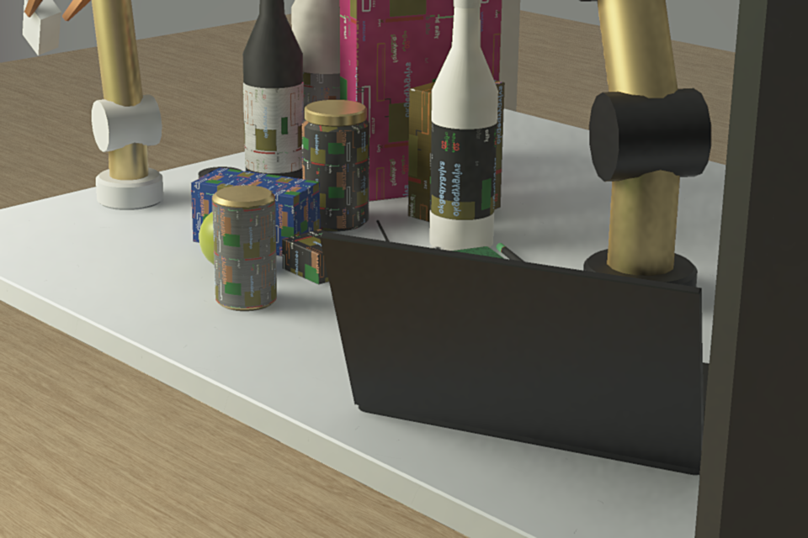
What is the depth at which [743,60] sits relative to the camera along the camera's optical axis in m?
1.003

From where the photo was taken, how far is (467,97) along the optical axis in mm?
1821

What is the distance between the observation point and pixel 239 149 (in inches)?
214.28

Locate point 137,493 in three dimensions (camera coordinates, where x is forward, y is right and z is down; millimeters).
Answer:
(3142, -521, 441)

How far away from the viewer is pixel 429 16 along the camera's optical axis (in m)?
2.013

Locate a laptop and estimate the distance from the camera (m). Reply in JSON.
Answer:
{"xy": [523, 350], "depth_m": 1.341}

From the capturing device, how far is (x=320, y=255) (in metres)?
1.768

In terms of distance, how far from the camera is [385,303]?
1367mm

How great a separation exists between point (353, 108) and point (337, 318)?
0.579m

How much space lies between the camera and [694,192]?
211.9 cm

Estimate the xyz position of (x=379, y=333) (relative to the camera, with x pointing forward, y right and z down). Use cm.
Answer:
(139.4, -2.2, 5.6)

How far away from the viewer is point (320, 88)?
6.777ft

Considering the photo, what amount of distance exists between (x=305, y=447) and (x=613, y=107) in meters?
0.493

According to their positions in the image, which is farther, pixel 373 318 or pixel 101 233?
pixel 101 233

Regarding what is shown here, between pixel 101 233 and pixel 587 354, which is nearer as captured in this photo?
pixel 587 354

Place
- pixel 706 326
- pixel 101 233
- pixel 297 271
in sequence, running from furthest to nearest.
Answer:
1. pixel 101 233
2. pixel 297 271
3. pixel 706 326

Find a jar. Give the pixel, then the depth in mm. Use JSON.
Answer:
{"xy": [338, 161], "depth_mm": 1915}

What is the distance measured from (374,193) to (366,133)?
150 millimetres

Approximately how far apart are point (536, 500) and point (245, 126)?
0.873m
